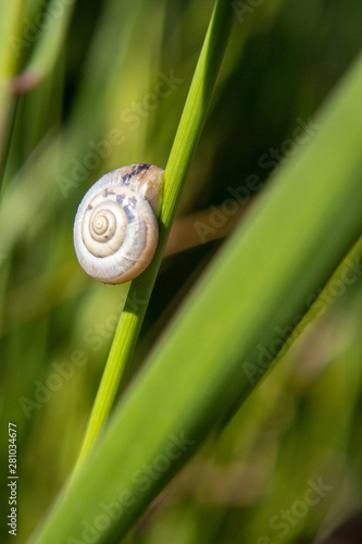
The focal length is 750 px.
> Along the viewing direction, how far away is the snail shell at column 119, row 223? Give it in centimeters. Answer in a sentence.
From the lens, the snail shell at column 119, row 223 is about 8.6 cm away.
> How long is the snail shell at column 119, row 223 at its longest point? Give it in centimeters. Answer in a sentence.
The span of the snail shell at column 119, row 223 along its longest direction is 1.4 cm.
